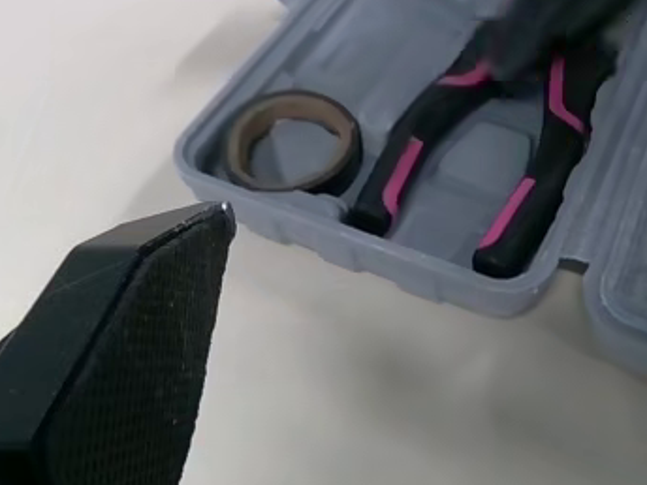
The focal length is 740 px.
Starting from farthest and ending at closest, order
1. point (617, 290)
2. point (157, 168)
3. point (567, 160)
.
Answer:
point (157, 168)
point (567, 160)
point (617, 290)

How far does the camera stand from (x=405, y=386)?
0.199 meters

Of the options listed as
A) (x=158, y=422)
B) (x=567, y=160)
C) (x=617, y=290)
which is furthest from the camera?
(x=567, y=160)

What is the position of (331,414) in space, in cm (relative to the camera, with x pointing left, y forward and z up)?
(-0.3, 19.7, -4.4)

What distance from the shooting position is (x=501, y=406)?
19.2cm

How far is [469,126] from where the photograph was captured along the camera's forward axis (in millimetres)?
242

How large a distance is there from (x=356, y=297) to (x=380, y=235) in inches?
0.81

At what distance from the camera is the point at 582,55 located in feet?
0.781

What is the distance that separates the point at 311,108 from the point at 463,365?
0.101 meters

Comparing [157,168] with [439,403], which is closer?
[439,403]

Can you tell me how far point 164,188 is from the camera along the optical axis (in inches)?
9.78

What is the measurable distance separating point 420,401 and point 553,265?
0.170 feet

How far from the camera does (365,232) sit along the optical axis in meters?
0.225

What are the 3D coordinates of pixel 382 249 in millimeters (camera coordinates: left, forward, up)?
(-17, 209, -2)

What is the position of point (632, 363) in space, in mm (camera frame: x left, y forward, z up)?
(-80, 187, -32)

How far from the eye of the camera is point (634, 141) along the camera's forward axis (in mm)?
219

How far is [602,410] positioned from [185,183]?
0.137 metres

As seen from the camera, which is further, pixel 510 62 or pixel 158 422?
pixel 510 62

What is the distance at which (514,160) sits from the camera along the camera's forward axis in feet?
0.756

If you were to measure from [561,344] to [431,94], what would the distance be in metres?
0.093

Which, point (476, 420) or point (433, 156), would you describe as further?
point (433, 156)

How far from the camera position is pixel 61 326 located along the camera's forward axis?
0.232 ft

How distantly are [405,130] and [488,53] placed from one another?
4.2 centimetres
